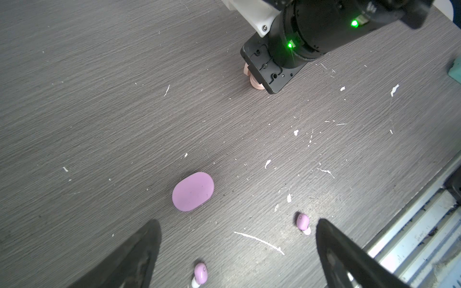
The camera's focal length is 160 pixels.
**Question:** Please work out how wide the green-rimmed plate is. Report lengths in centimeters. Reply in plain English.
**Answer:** I can't spot any green-rimmed plate.

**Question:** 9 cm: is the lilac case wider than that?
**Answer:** no

